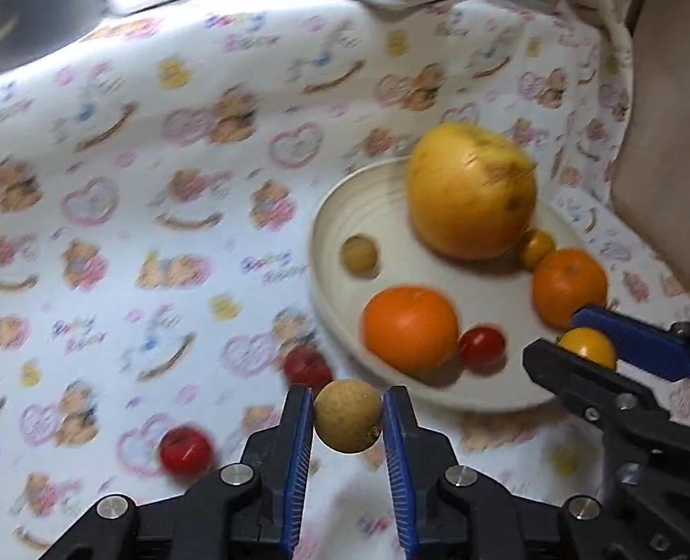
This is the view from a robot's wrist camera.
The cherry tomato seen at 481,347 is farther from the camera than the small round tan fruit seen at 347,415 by 3.3 in.
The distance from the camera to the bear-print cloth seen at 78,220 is 8.1 in.
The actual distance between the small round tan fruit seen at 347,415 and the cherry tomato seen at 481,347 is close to 4.3 in.
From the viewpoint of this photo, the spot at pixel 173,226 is 9.6 in away.
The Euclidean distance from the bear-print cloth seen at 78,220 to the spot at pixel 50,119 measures 2.7 in.
